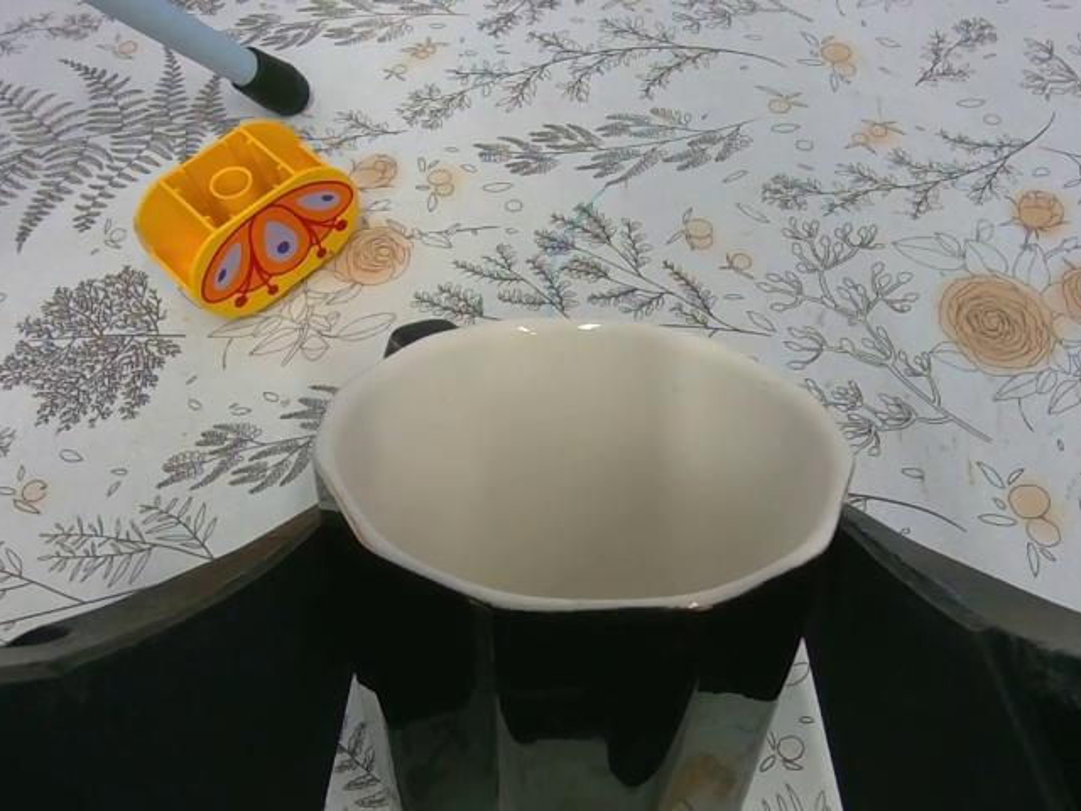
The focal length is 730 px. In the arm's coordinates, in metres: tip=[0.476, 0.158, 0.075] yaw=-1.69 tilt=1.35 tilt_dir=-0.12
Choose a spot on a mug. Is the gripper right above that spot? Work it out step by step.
Mug: pixel (585, 477)
Going straight down, the gripper lands at: (581, 511)
Error right in the image ≈ 0.001 m
Error up in the image ≈ 0.006 m
Image right, in the arm's axes = (cos(yaw), sin(yaw)) = (cos(-1.69), sin(-1.69)) = (-0.119, -0.993)
Image up, in the arm's axes = (-sin(yaw), cos(yaw)) = (0.993, -0.119)
Move = error right · image right + error up · image up = 0.001 · (-0.119, -0.993) + 0.006 · (0.993, -0.119) = (0.006, -0.002) m
Goal = tip + move = (0.476, 0.158) + (0.006, -0.002) = (0.482, 0.156) m
Length of the move = √(0.006² + (-0.002)²) = 0.006 m
Lined up (within 0.02 m)? 0.006 < 0.02, so yes
